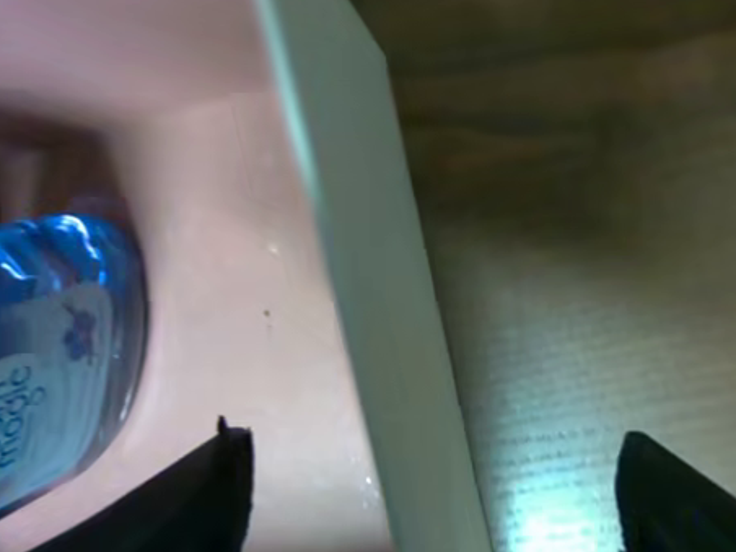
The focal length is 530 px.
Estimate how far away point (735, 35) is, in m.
0.139
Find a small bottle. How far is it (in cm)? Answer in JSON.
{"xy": [31, 284], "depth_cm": 12.2}
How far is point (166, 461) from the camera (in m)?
0.169
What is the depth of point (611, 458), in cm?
15.5
